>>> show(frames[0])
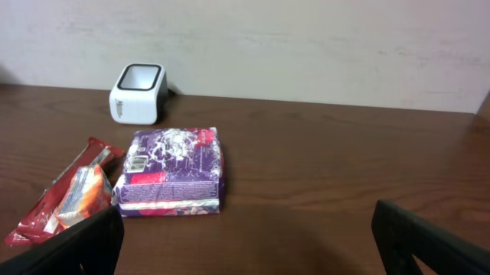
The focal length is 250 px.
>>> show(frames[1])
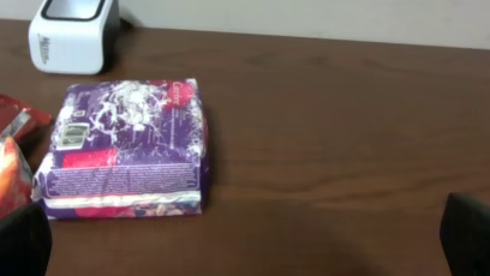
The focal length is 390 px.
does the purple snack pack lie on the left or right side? left
